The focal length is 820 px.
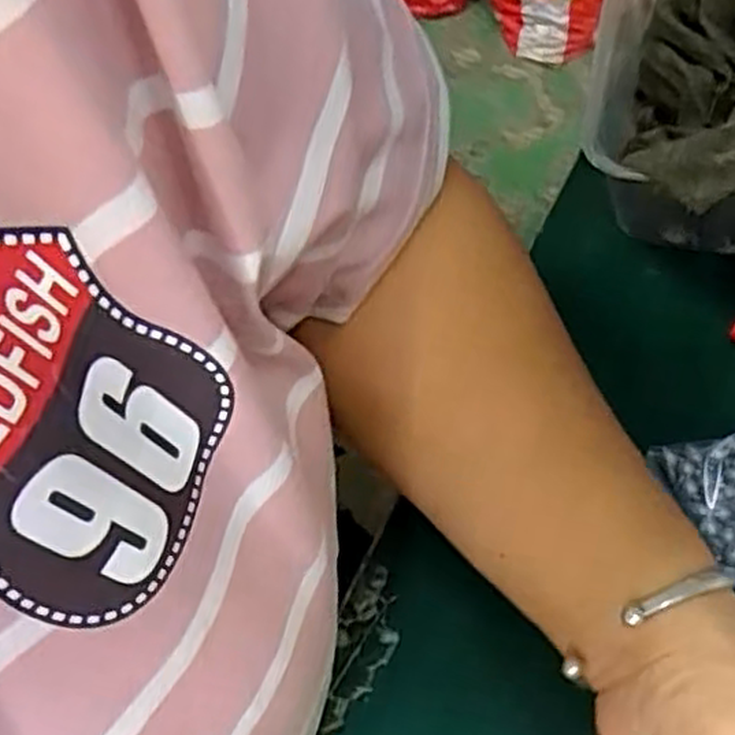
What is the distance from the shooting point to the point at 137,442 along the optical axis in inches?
6.36

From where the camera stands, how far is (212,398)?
17.4 centimetres

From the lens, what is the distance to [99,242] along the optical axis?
0.152 meters

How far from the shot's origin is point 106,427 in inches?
6.10

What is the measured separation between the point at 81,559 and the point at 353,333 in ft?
0.420

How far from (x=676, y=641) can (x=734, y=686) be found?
0.020m

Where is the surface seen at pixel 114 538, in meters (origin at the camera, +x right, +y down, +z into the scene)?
(-0.044, 0.032, 0.157)

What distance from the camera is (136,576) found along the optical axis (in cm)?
16.1

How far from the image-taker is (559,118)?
147.0 centimetres

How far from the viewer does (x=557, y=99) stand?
1498mm

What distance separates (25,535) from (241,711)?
72 millimetres

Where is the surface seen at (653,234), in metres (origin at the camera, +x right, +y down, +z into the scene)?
(0.130, -0.059, 0.368)

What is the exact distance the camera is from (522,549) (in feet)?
0.763

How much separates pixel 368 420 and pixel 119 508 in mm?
121

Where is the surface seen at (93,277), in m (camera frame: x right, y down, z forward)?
(-0.044, -0.013, 0.154)

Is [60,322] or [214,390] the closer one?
[60,322]

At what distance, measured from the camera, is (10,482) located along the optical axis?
0.142 meters

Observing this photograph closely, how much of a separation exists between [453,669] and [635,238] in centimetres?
20.9
